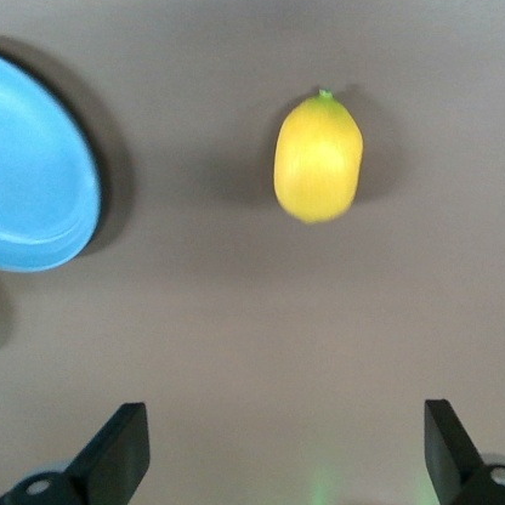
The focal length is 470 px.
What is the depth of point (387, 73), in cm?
33.0
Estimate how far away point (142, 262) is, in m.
0.444
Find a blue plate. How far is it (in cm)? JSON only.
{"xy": [12, 172], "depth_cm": 40.3}
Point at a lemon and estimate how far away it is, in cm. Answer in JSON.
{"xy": [319, 148], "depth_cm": 30.2}
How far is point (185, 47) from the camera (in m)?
0.339
